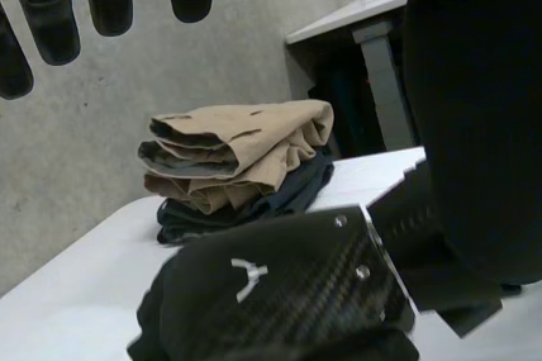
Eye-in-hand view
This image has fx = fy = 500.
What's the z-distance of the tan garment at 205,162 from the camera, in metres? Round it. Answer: about 0.60 m
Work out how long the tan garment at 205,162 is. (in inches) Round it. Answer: about 10 in
